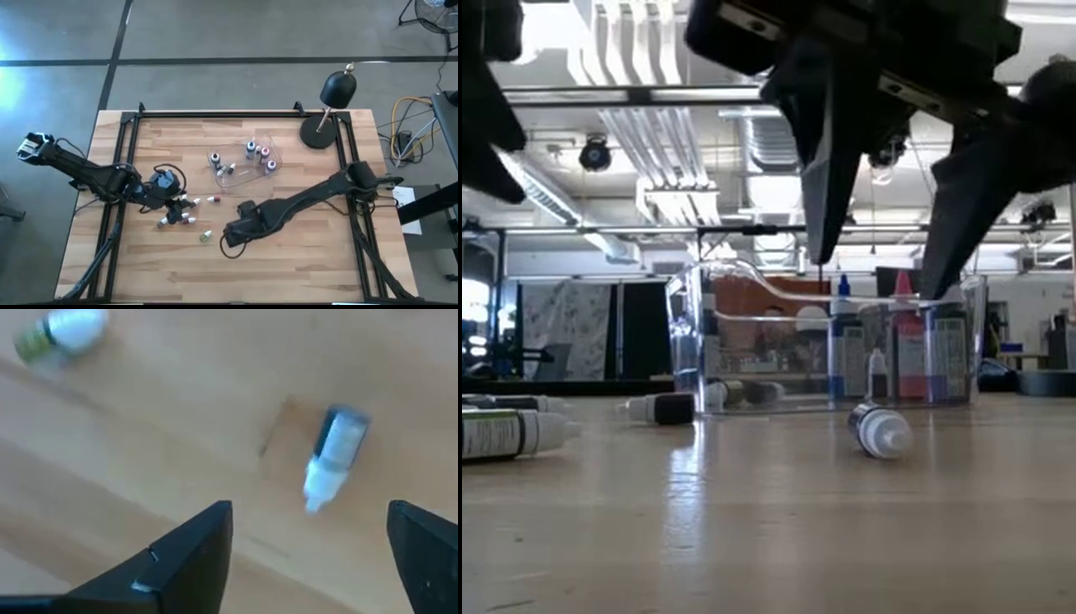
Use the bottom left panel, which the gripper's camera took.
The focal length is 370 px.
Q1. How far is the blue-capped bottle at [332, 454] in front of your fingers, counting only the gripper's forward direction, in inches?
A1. 1.9 in

